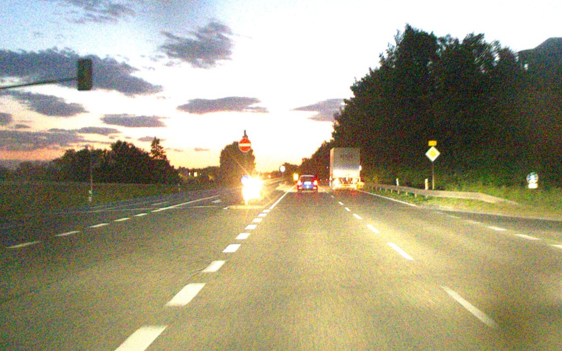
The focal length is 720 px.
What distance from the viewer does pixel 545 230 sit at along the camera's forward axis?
21426mm

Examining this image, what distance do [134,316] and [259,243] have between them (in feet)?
30.3

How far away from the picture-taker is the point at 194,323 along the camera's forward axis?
802 centimetres

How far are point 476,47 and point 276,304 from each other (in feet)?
112

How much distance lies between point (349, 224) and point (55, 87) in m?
14.7

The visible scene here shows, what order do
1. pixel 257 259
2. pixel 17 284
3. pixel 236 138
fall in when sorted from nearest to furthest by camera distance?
pixel 17 284 → pixel 257 259 → pixel 236 138

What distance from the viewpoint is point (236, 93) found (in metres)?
32.5

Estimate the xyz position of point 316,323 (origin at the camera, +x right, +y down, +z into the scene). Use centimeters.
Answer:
(40, 156, 794)

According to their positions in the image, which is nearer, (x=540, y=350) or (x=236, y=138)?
(x=540, y=350)

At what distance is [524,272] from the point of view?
469 inches

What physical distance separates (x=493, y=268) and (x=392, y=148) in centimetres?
4835

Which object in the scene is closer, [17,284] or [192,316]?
[192,316]

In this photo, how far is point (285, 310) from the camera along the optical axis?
876cm

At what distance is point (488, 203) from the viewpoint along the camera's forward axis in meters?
30.3

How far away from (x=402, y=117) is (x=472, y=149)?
1635 cm

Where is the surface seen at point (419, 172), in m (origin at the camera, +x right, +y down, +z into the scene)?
(10.77, -0.21, 55.01)

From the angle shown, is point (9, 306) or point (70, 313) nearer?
point (70, 313)

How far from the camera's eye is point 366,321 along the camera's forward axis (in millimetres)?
7981

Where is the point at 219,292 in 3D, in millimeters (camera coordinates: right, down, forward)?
(-859, 1565, 10112)

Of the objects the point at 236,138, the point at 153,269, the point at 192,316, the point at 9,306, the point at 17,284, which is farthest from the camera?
the point at 236,138

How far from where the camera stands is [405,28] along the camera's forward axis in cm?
6340

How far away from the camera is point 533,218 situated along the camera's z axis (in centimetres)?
2705

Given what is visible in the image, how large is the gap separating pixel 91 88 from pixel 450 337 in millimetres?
26708
